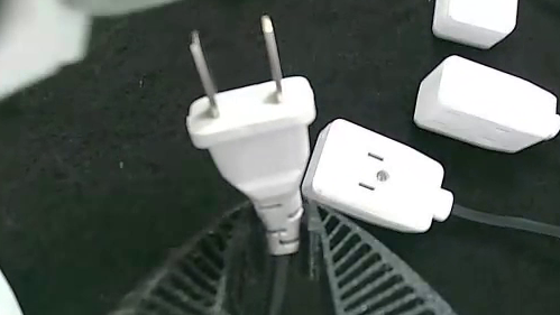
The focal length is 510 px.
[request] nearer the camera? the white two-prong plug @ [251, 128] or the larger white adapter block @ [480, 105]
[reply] white two-prong plug
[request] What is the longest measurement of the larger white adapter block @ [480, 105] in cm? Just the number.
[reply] 5.6
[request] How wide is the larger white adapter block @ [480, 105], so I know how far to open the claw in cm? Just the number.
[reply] 3.2
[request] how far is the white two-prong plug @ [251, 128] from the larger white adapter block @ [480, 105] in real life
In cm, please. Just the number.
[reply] 11.5
